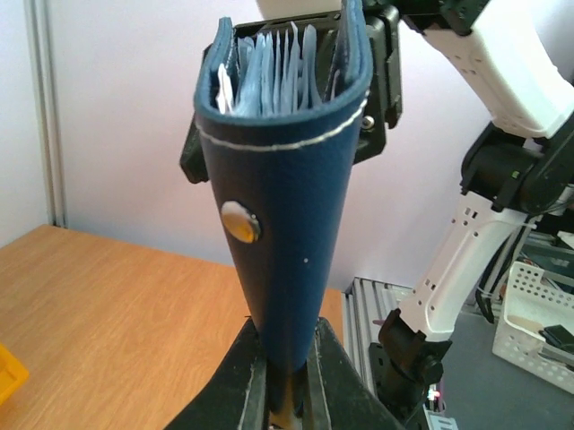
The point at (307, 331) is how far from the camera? ~6.4 cm
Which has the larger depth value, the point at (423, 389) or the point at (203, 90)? the point at (423, 389)
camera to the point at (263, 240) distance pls ~4.9 cm
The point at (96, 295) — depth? ~62.6 cm
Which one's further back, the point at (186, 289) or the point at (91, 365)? the point at (186, 289)
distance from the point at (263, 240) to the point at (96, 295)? ~68.2 cm
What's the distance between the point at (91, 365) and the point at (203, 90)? ~57.6 cm
